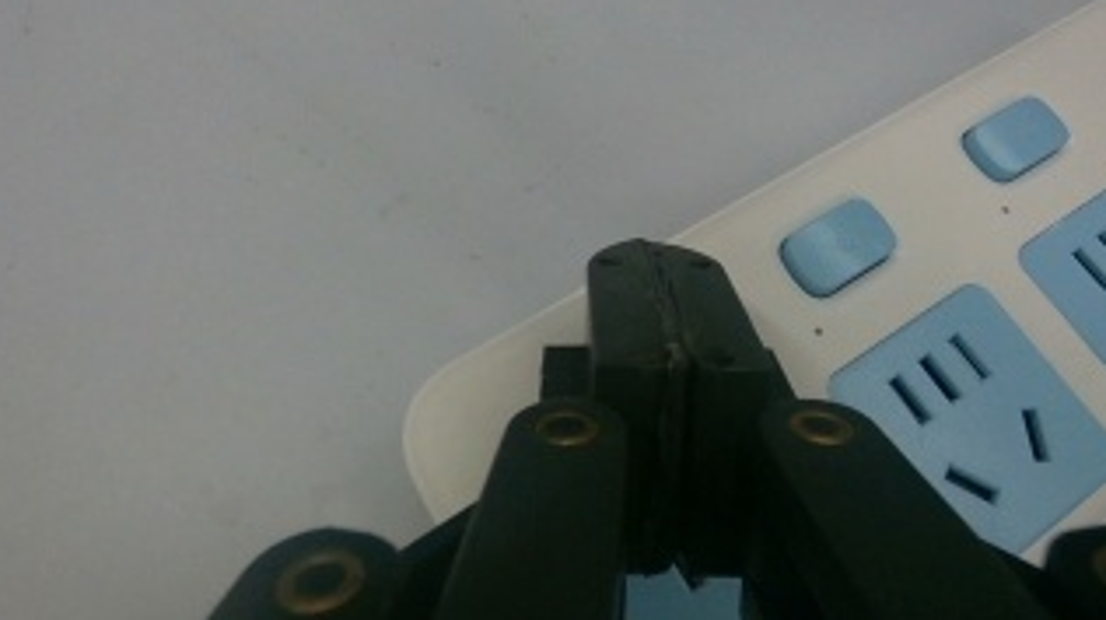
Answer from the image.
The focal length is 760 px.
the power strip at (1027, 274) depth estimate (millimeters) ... 123
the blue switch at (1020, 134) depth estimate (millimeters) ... 132
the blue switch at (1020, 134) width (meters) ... 0.011
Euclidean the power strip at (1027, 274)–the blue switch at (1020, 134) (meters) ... 0.026
